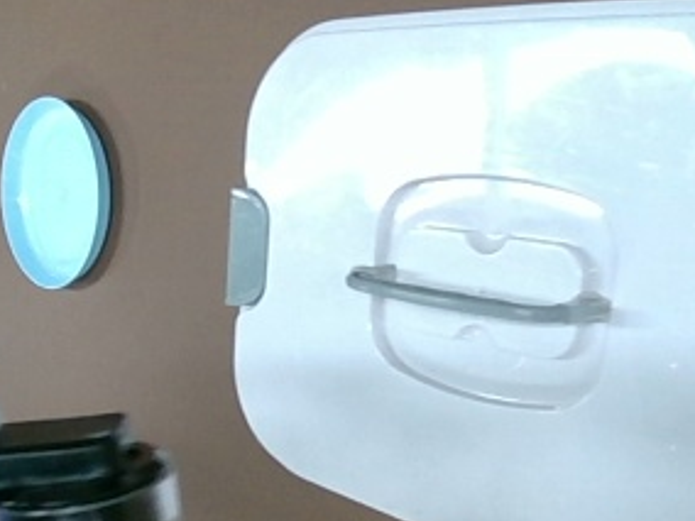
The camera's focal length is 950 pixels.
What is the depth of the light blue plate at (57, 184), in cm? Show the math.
Real size ≈ 18.1 cm
Edges: (56, 99), (56, 287)
Size in the image = 287 − 99 = 188 px
Depth = focal length × real size / size in the image = 950 × 18.1 / 188 = 91.5 cm
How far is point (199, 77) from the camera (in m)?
0.777
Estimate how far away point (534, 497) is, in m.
0.410
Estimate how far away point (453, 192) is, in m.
0.425
